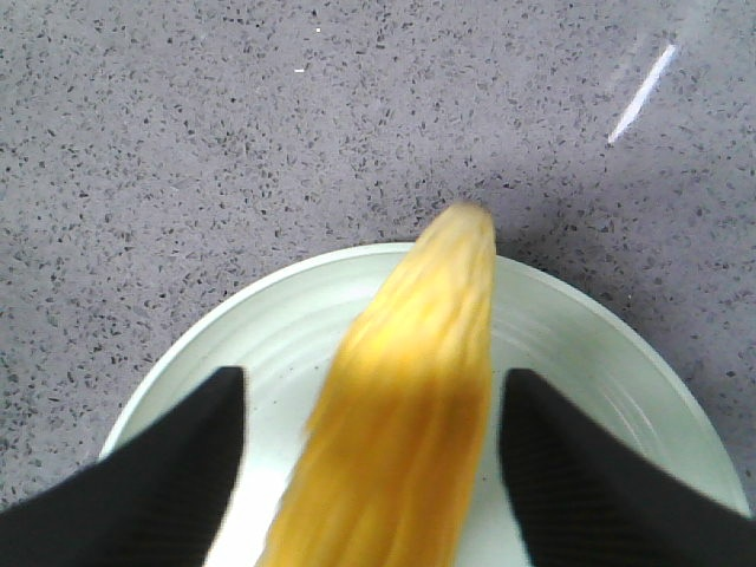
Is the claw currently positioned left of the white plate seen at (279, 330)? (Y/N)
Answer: N
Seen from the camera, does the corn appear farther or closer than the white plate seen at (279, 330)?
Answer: closer
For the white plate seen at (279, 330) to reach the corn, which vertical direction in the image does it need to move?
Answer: down
